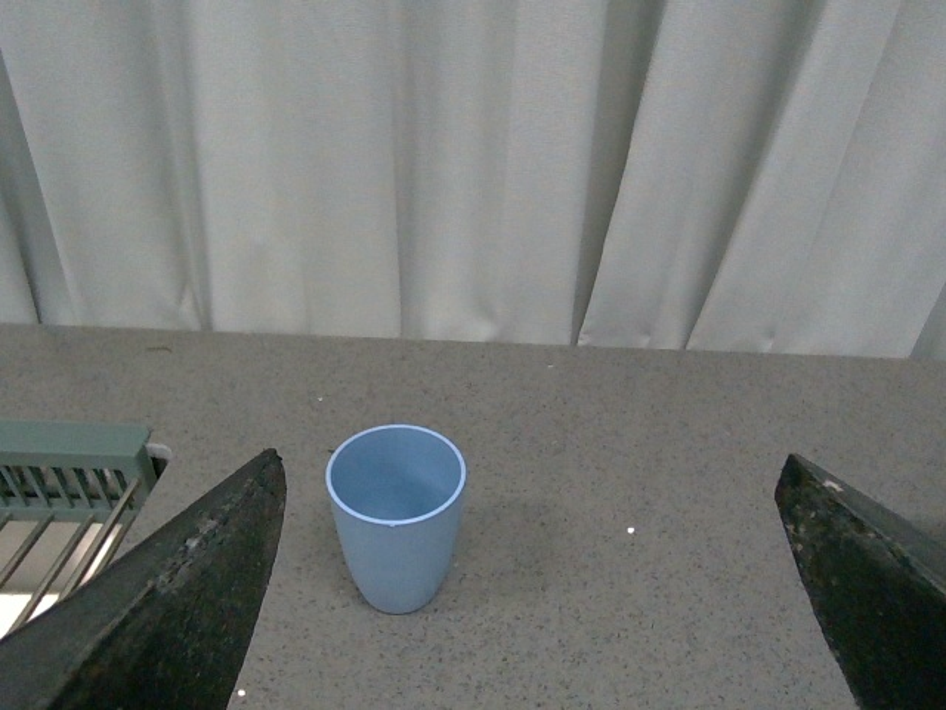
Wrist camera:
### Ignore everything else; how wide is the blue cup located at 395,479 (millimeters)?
Somewhere near 69 mm.

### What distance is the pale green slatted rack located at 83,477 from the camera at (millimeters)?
Its depth is about 494 mm.

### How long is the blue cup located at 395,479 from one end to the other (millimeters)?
Somewhere around 118 mm.

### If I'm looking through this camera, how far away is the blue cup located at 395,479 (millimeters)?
Close to 392 mm.

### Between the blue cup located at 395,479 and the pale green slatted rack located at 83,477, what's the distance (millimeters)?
296 mm or so.

